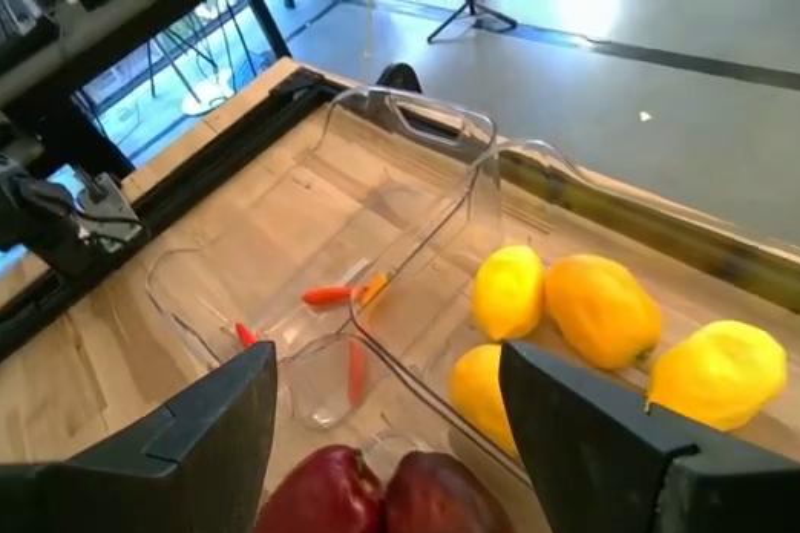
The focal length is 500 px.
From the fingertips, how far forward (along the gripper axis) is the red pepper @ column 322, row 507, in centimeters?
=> Still 11.1 centimeters.
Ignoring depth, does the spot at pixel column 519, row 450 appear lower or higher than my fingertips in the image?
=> In the image, the spot at pixel column 519, row 450 appears lower than the fingertips.
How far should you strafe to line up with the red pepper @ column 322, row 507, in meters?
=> Roughly 0.027 meters to the left for the red pepper @ column 322, row 507.
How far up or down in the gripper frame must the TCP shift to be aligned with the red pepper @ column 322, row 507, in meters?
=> For the arm to point straight at the red pepper @ column 322, row 507, its up/down shift in the tool frame is 0.155 meters down.
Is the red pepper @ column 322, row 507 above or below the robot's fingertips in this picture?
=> In the picture, the red pepper @ column 322, row 507 is below the robot's fingertips.
